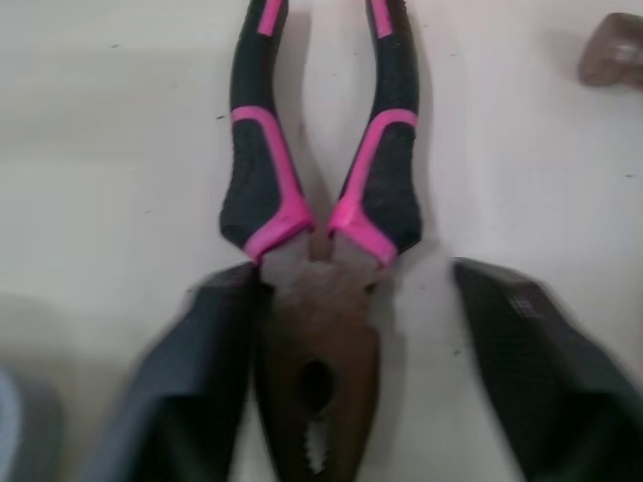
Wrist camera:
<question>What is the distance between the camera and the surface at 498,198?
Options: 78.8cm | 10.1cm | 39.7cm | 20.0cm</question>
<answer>10.1cm</answer>
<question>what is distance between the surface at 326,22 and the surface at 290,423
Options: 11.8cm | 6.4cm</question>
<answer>11.8cm</answer>
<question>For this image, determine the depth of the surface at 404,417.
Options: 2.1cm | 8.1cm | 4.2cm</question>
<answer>8.1cm</answer>
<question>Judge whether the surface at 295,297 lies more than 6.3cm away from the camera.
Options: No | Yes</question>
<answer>Yes</answer>
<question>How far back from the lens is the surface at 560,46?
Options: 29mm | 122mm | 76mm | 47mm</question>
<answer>122mm</answer>
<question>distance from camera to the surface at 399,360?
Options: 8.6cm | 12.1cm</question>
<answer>8.6cm</answer>
